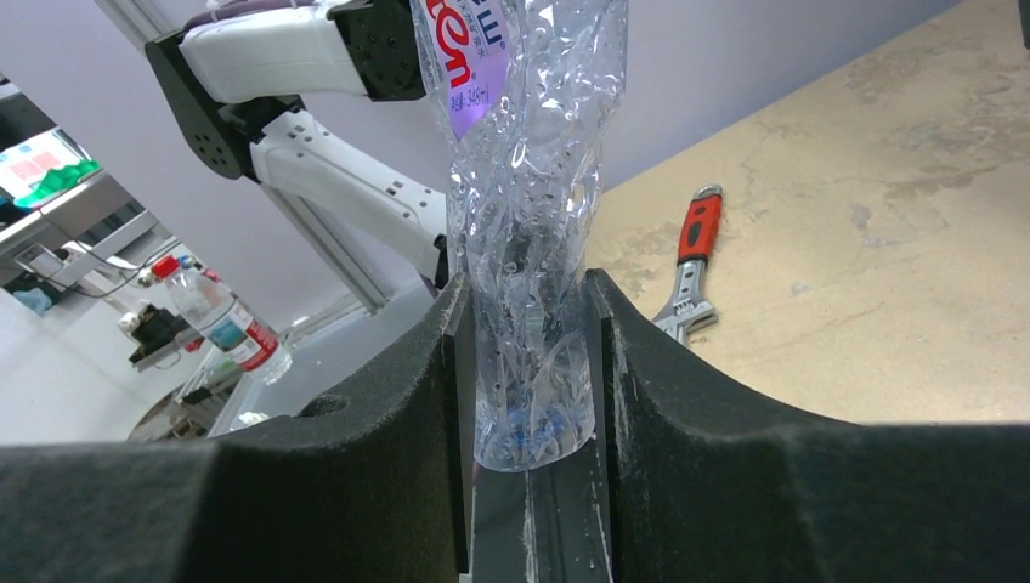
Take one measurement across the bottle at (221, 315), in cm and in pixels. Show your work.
Real size ≈ 5.8 cm
Edge pixels: (203, 334), (237, 300)
Size in the image = √((237 - 203)² + (334 - 300)²) = 48 px
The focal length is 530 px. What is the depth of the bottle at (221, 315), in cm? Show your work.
Depth = focal length × real size / size in the image = 530 × 5.8 / 48 = 64.0 cm
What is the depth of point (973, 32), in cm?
56.4
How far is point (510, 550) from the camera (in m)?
0.367
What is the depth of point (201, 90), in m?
0.440
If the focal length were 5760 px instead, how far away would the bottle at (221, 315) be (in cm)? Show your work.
Depth = focal length × real size / size in the image = 5760 × 5.8 / 48 = 696.0 cm
